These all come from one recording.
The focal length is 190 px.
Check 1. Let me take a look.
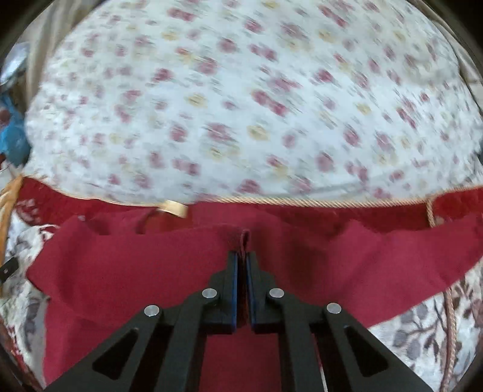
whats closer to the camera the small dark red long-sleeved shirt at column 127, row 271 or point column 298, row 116 The small dark red long-sleeved shirt at column 127, row 271
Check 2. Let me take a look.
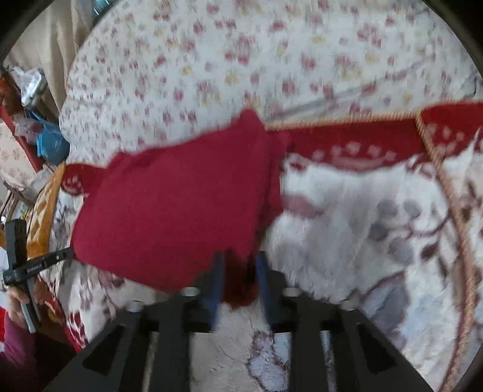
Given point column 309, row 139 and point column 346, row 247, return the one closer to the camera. Point column 346, row 247
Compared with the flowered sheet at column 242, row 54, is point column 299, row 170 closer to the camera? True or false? True
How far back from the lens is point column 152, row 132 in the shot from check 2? 38.3 centimetres
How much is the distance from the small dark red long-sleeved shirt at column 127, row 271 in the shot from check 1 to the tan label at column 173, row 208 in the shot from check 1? 11.5 centimetres
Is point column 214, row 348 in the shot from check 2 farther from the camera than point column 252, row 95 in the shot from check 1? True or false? False
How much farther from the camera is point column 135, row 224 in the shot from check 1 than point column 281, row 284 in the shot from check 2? 15.2 centimetres
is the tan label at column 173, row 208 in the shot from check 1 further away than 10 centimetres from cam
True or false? True
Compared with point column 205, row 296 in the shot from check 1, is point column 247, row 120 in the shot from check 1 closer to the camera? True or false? False
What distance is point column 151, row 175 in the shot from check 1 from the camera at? 28.5 centimetres
